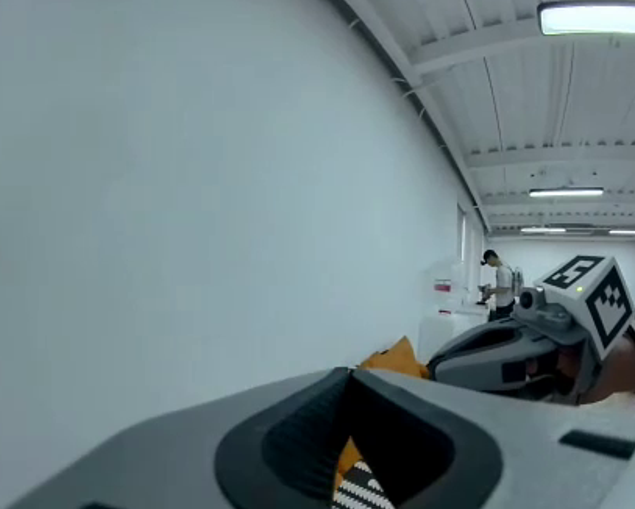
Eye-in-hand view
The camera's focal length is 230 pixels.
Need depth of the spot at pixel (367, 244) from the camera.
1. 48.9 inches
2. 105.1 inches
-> 1
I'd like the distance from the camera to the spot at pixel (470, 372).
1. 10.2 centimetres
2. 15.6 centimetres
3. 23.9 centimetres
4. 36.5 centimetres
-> 2
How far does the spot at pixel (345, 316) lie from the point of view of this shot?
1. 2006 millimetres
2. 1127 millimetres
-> 2
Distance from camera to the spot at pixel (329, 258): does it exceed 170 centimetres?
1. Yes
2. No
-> 2
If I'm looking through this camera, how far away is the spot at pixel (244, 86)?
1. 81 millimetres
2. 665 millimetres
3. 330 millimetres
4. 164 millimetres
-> 2
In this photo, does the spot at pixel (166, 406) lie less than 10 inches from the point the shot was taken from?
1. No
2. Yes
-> 1
